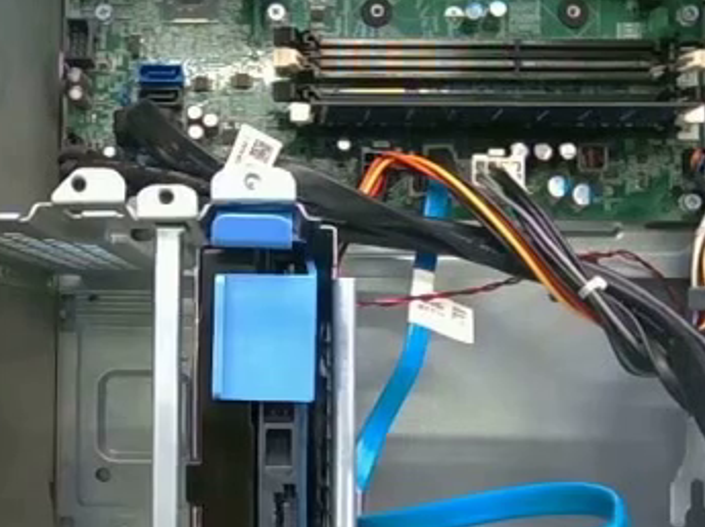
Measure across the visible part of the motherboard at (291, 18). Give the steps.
Actual size ≈ 24.0 cm
Endpoints: (68, 18), (701, 18)
Size in the image = 701 - 68 = 633 px
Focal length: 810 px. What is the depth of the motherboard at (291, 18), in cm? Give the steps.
Depth = focal length · actual size / size in the image = 810 · 24.0 / 633 = 30.7 cm
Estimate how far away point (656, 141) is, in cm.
30.6
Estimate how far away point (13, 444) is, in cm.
25.7
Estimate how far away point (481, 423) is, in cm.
32.2
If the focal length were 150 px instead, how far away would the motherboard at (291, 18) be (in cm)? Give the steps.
Depth = focal length · actual size / size in the image = 150 · 24.0 / 633 = 5.7 cm
